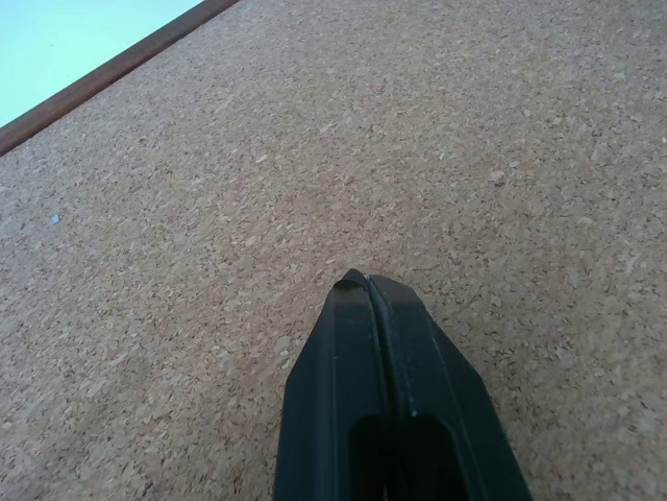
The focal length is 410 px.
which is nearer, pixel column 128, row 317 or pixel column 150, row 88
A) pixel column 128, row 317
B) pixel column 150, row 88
A) pixel column 128, row 317
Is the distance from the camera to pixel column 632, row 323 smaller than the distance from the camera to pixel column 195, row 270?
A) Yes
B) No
A) Yes
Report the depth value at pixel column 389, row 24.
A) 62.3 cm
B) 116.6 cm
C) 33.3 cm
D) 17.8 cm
D) 17.8 cm
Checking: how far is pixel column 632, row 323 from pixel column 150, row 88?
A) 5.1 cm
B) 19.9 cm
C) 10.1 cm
B) 19.9 cm
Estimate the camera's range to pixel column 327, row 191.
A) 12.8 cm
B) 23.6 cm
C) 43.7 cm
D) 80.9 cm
A) 12.8 cm
